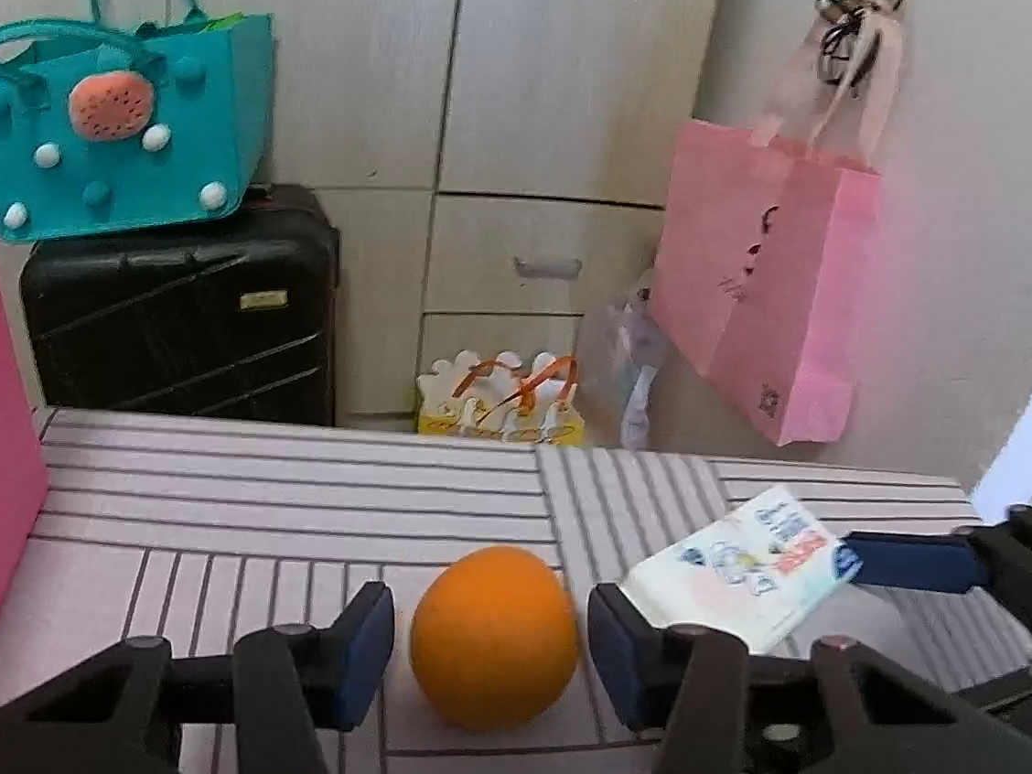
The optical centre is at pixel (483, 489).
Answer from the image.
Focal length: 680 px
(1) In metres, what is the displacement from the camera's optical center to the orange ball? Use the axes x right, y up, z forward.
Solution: (0.002, -0.041, 0.142)
